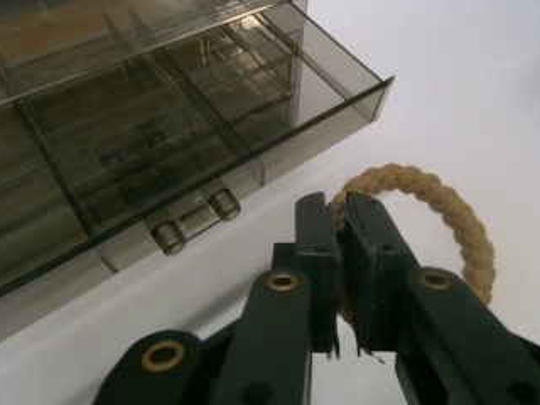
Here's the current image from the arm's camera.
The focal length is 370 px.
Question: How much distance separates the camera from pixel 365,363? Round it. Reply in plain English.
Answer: Depth: 20 centimetres.

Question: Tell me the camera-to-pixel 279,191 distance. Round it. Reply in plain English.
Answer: The camera is 25 centimetres from pixel 279,191.

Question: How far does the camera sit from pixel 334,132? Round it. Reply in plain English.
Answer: 18 centimetres.

